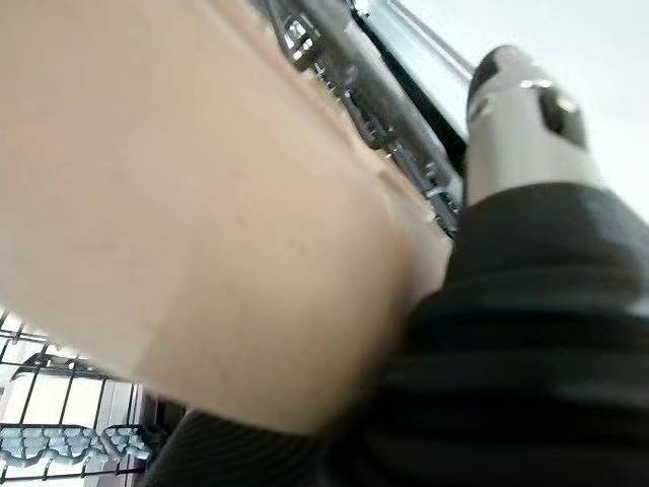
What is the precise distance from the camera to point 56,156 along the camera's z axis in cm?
4.5

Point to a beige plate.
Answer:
[182, 213]
